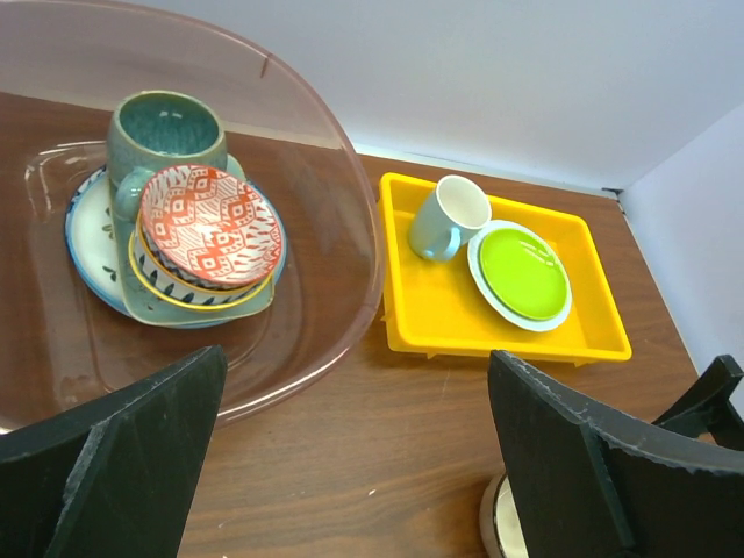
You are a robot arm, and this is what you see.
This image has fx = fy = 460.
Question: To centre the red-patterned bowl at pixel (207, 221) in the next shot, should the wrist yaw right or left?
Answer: left

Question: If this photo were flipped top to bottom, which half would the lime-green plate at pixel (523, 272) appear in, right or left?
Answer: right

